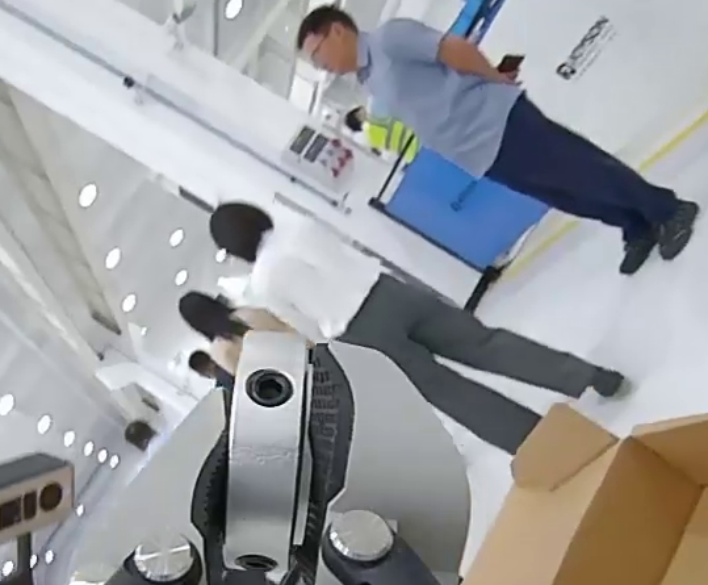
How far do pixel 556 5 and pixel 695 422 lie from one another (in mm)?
3486

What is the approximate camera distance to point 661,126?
3651mm

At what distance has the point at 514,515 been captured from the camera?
663mm

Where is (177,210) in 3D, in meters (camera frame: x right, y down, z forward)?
(-1.794, -0.740, 6.253)

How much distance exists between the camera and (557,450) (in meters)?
0.565

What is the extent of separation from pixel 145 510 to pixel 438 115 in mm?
2275

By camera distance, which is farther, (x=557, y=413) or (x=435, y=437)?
(x=557, y=413)

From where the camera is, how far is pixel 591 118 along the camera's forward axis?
3.867 metres

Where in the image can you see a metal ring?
(263,483)

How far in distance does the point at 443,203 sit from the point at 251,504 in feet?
15.636

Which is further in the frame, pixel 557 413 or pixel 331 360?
pixel 557 413

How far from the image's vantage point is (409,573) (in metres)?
0.080

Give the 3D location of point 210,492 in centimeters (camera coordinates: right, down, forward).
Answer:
(-2.4, 3.3, 9.7)

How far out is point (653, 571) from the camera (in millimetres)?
433

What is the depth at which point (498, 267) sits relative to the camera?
195.28 inches

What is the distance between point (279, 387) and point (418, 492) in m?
0.031

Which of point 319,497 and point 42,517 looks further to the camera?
point 42,517

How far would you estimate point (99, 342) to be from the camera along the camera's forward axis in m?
6.125
